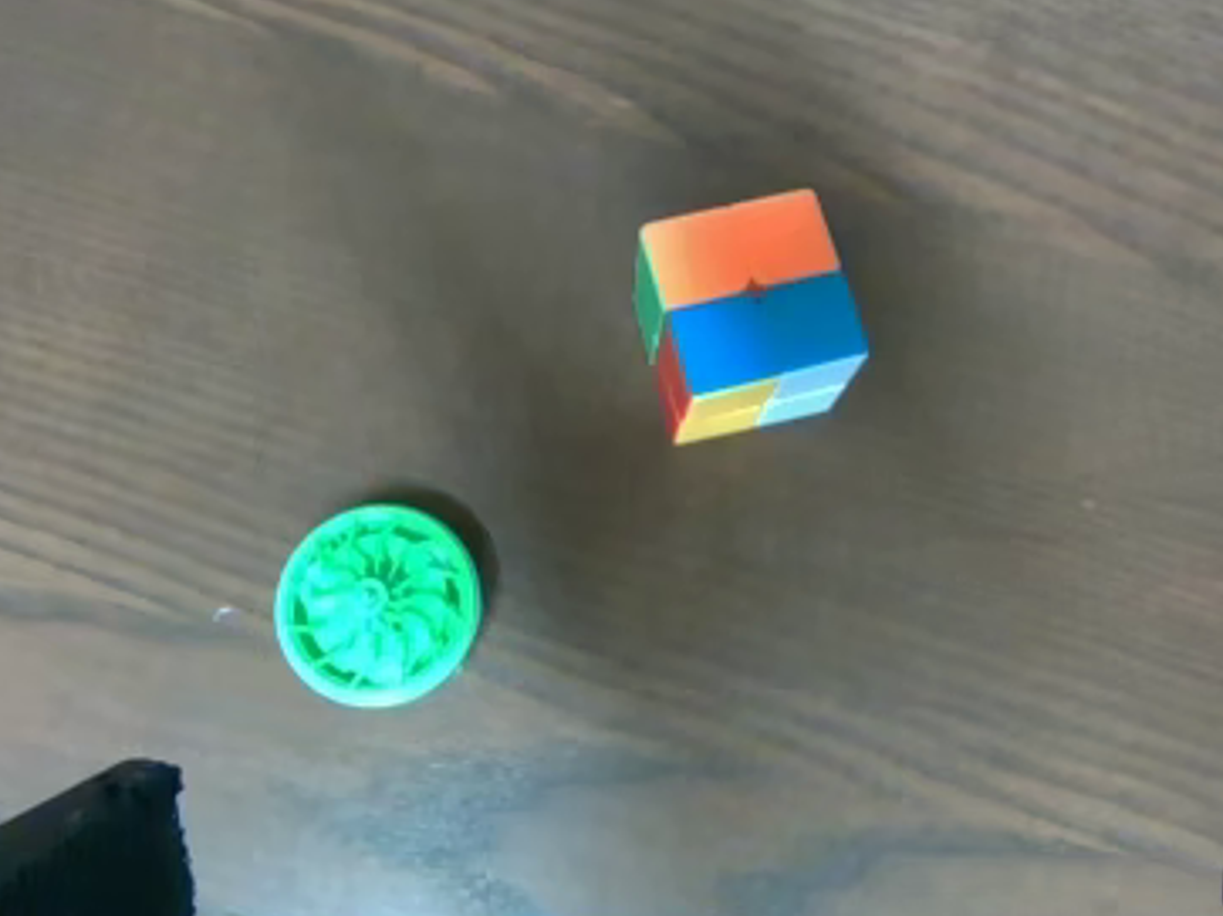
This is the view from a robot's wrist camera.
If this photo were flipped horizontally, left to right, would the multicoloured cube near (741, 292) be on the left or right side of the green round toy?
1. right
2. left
2.
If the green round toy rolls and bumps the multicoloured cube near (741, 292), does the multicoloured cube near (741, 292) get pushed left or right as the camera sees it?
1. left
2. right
2.
